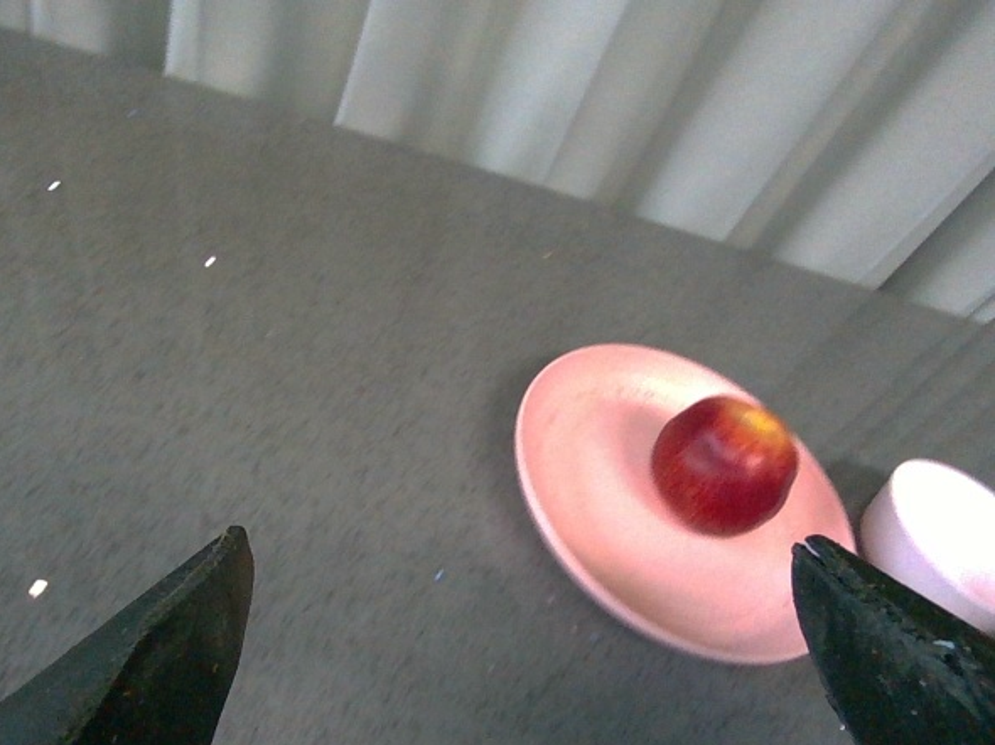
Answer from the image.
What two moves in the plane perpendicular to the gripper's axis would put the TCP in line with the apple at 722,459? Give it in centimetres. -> right by 14.0 / down by 13.8
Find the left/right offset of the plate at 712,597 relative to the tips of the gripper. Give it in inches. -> right by 5.4
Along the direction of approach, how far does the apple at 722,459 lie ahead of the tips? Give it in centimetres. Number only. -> 23.2
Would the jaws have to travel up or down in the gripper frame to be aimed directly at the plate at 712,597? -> down
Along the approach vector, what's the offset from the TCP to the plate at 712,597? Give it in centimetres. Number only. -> 19.9
